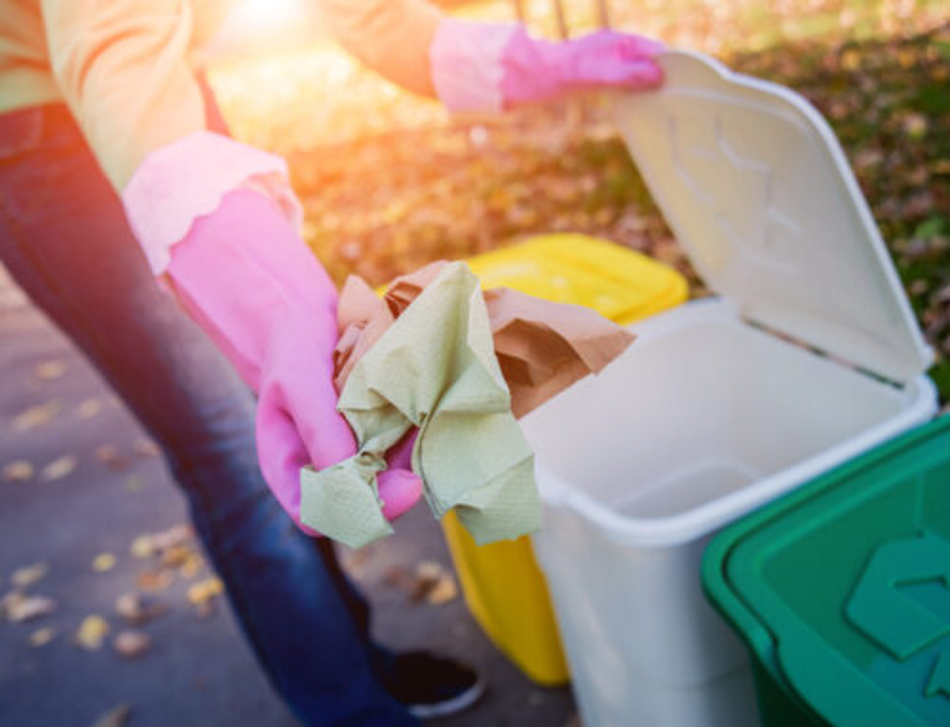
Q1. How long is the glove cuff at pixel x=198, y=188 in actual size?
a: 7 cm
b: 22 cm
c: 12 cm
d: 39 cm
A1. c

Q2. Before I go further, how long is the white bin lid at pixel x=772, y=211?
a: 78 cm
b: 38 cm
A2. b

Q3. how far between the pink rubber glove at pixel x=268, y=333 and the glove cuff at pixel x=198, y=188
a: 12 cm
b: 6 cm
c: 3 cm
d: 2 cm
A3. a

